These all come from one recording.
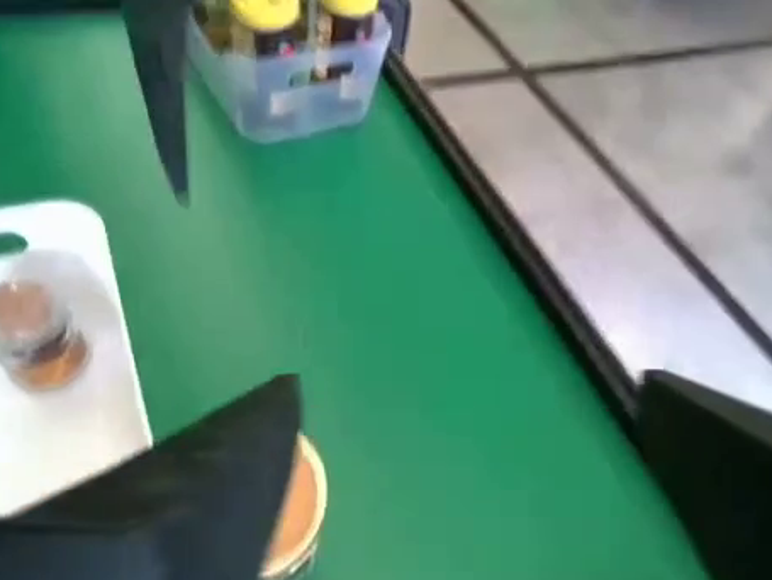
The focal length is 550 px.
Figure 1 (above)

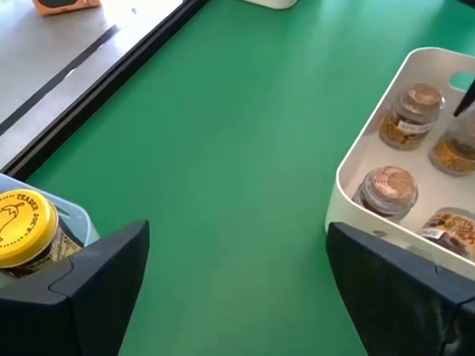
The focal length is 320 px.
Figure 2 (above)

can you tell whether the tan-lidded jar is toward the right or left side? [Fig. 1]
left
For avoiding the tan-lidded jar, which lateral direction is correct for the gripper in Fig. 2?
left
